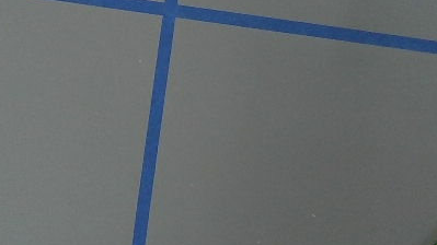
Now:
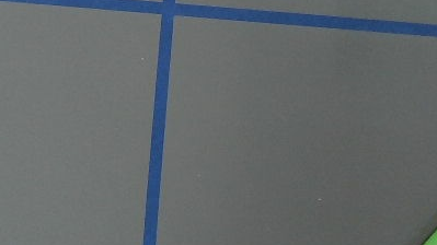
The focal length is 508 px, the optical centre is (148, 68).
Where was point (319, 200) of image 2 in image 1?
[312, 216]
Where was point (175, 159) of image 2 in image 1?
[168, 166]
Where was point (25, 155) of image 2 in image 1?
[13, 155]
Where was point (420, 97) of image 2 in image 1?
[423, 117]
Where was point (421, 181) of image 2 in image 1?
[417, 201]
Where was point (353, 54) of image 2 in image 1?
[358, 68]
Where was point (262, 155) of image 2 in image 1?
[257, 168]
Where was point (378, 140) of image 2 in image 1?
[377, 158]
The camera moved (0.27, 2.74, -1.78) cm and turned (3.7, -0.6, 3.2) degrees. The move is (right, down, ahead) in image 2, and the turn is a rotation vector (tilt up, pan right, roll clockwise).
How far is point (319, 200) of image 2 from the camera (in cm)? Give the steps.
Same point in image 1: (312, 216)
Lens distortion: small
Without the rotation = (312, 216) rotated by (-3.7, 0.6, -3.2) degrees = (331, 243)
Parallax in y = 243 − 200 = 43 px
Pixels from centre = 243 − 68 = 175 px
Depth = (focal length × move down − pixels from centre × move ahead) ÷ parallax = (508 × 2.74 − 175 × (-1.78)) ÷ 43 = (1391.92 − (-311.5)) ÷ 43 = 1703.42 ÷ 43 = 39.6 cm
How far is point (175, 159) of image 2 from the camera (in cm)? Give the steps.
Same point in image 1: (168, 166)
Lens distortion: small
Without the rotation = (168, 166) rotated by (-3.7, 0.6, -3.2) degrees = (180, 199)
Parallax in y = 199 − 159 = 40 px
Pixels from centre = 199 − 68 = 131 px
Depth = (focal length × move down − pixels from centre × move ahead) ÷ parallax = (508 × 2.74 − 131 × (-1.78)) ÷ 40 = (1391.92 − (-233.18)) ÷ 40 = 1625.1 ÷ 40 = 40.6 cm
